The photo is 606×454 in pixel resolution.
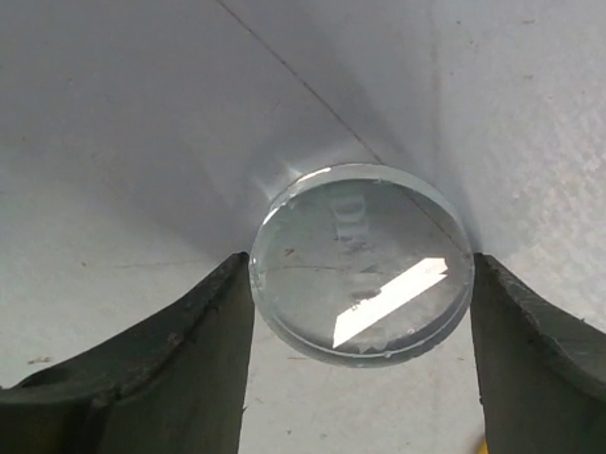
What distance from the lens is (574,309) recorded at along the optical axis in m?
0.151

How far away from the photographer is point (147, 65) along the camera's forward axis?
0.134 m

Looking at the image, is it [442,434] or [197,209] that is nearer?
[197,209]

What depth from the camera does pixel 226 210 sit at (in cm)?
14.9

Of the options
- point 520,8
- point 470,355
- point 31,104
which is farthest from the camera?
point 470,355

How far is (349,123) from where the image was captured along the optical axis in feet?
0.439

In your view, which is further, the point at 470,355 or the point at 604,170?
the point at 470,355

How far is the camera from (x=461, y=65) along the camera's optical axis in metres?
0.124

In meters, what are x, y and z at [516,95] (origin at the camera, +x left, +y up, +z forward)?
(-0.049, 0.030, 0.125)

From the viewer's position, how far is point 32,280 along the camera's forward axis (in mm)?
168

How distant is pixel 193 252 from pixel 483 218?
0.077 meters

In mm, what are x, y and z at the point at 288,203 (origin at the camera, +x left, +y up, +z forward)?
(3, 6, 142)

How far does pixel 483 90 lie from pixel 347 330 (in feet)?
0.234

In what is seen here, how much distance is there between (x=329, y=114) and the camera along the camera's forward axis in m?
0.133

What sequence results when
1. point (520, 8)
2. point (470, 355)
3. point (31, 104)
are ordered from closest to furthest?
1. point (520, 8)
2. point (31, 104)
3. point (470, 355)

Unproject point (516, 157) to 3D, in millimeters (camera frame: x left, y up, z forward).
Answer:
(-52, 17, 132)

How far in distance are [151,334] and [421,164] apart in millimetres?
74

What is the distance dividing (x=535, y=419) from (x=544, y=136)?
0.230 feet

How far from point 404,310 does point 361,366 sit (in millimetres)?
22

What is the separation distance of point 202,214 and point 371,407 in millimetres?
80

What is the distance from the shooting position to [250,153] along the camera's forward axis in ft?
0.462

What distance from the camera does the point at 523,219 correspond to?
0.140 meters

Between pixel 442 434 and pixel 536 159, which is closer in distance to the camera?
pixel 536 159
